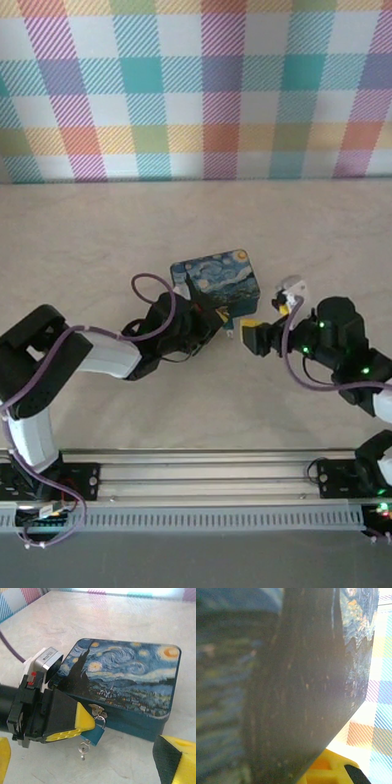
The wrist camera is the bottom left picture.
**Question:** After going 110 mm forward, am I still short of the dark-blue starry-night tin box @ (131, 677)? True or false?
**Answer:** True

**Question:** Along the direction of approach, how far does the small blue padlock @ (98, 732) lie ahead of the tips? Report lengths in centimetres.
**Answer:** About 9.7 cm

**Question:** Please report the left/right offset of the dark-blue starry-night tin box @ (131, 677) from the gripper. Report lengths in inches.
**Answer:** 2.8 in to the right

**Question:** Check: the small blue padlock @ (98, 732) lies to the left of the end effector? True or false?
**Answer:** False

